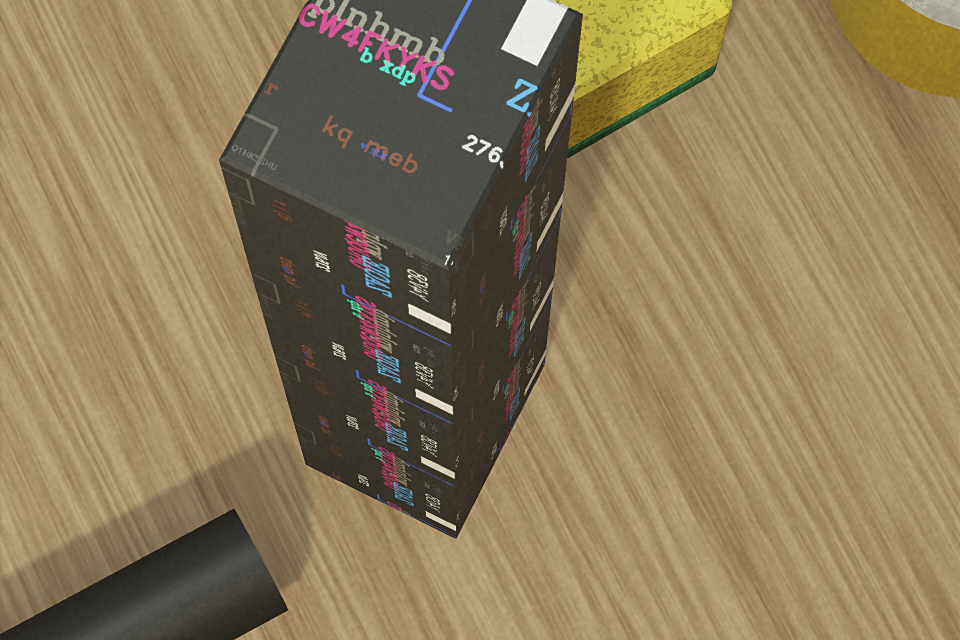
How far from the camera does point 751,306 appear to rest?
0.592 meters

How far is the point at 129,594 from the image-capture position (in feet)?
1.805

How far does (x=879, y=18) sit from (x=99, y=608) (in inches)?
8.34

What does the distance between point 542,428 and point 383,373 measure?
130 millimetres

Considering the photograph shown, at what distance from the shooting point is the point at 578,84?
563mm

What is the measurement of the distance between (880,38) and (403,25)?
231 millimetres

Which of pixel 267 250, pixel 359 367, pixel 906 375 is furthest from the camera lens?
pixel 906 375

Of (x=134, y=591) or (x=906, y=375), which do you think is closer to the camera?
(x=134, y=591)

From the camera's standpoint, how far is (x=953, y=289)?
59.4 centimetres

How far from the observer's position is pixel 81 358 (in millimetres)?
589

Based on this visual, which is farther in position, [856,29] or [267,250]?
[856,29]

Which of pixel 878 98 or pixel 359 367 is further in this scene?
pixel 878 98

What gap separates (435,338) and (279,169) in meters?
0.050

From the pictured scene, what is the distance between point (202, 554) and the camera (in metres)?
0.552

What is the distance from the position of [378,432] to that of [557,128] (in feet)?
0.356

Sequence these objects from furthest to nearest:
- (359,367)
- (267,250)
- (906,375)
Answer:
(906,375)
(359,367)
(267,250)

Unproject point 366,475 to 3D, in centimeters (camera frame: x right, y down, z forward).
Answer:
(-2.4, 3.3, 55.8)

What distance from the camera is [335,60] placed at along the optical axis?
384 millimetres

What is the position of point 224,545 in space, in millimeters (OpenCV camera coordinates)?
(-53, 47, 553)

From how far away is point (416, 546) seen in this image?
578 millimetres

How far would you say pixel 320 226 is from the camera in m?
0.388

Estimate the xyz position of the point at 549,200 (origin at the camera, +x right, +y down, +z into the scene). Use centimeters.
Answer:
(1.2, -2.0, 45.4)

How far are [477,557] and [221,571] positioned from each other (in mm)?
59
